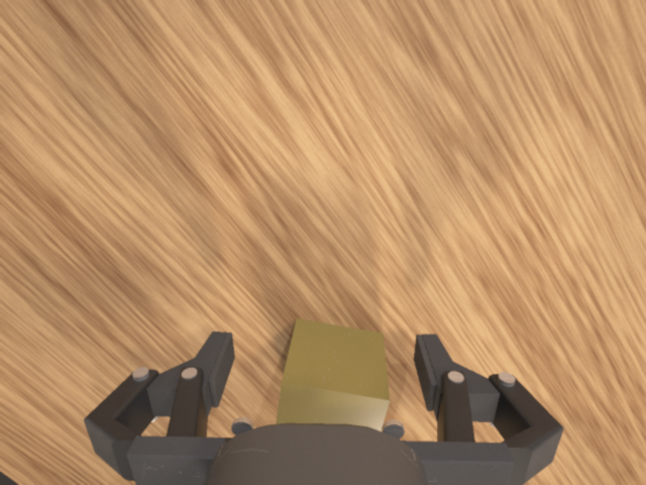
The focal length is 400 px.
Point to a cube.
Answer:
[334, 377]

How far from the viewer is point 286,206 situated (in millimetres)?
143

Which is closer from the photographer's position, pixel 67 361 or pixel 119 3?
pixel 119 3

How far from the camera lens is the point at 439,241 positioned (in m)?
0.14

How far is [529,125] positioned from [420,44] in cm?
4.3

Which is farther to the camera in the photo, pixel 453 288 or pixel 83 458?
pixel 83 458

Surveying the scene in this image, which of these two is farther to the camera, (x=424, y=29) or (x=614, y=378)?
(x=614, y=378)

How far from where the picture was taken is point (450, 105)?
12.5 cm

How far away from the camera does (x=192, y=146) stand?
0.14m

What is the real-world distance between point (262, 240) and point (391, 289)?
52 millimetres

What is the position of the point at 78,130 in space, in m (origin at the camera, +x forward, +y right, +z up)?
(0.137, -0.084, 0.038)

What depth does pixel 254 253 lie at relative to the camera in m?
0.15

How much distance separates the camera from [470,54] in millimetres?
118

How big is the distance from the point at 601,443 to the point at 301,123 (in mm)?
188

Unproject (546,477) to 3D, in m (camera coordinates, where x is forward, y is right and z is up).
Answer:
(0.188, 0.105, -0.111)

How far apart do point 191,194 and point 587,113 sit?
133 mm

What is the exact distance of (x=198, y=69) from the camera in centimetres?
12.6

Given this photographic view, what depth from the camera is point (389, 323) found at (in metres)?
0.16
